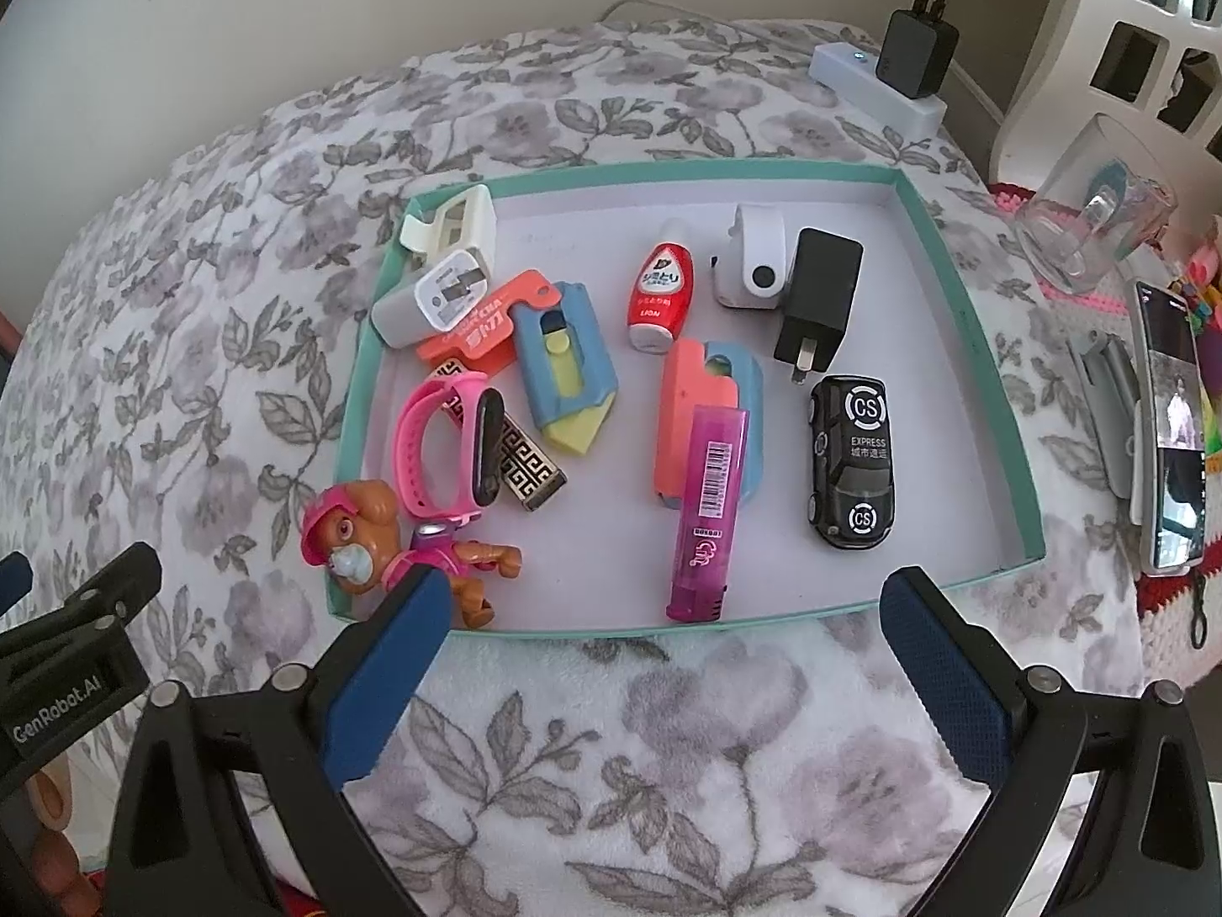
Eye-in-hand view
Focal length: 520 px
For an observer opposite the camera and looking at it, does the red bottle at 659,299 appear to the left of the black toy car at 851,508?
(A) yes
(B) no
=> (B) no
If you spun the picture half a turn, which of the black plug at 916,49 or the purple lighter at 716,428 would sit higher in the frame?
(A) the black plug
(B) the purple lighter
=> (B) the purple lighter
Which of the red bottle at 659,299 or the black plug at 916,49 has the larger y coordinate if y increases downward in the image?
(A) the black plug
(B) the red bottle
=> (B) the red bottle
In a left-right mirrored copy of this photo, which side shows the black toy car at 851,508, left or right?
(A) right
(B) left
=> (B) left
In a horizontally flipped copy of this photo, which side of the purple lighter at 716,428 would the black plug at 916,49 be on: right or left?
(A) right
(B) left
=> (B) left
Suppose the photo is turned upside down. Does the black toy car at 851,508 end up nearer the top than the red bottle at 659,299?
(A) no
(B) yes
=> (B) yes
